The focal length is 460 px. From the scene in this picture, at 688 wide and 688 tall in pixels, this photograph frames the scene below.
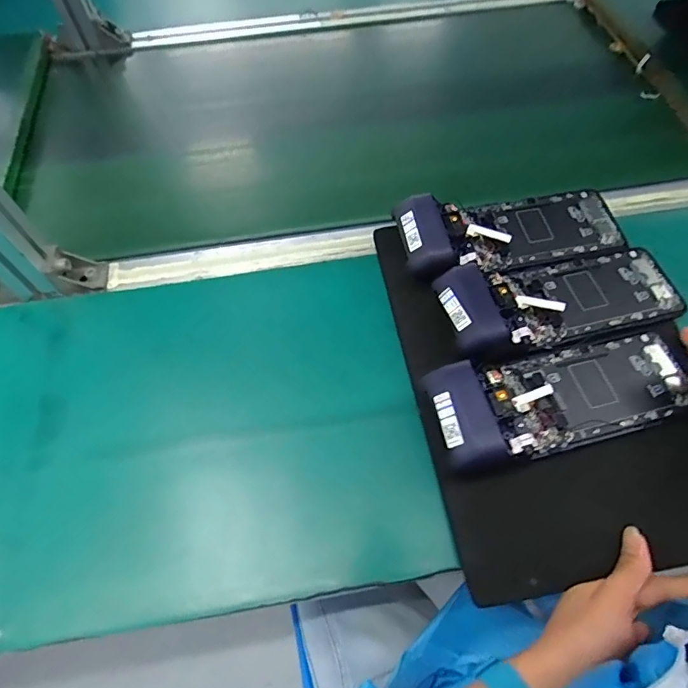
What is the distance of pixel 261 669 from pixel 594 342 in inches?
36.88

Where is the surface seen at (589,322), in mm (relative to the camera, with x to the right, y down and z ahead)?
(216, -19, 404)

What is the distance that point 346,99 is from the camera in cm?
68.4

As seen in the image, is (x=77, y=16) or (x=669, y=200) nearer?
(x=669, y=200)

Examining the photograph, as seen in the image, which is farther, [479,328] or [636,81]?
[636,81]

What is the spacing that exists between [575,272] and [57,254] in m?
0.496

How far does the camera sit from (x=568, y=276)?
0.427 m

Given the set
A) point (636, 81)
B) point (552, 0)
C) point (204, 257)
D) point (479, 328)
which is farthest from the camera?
point (552, 0)

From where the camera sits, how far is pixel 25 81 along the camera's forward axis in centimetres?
60.5

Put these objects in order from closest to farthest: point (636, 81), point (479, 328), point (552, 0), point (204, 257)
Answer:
point (479, 328)
point (204, 257)
point (636, 81)
point (552, 0)

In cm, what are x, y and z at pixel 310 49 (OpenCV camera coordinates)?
(-4.9, -43.1, 67.2)

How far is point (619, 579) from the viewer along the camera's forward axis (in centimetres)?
31.3

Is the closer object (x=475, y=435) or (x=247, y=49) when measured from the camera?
(x=475, y=435)

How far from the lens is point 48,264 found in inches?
17.13

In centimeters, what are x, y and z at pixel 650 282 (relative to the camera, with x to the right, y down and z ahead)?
(28.0, -5.7, 41.9)

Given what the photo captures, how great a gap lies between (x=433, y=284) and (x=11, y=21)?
0.971 meters

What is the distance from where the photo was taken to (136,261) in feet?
1.585

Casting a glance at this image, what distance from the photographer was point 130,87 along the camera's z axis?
721 millimetres

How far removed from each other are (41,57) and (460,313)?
26.90 inches

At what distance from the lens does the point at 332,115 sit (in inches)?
28.03

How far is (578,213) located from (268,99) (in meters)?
0.525

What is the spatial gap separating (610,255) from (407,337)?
0.212m

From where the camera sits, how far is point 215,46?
27.23 inches
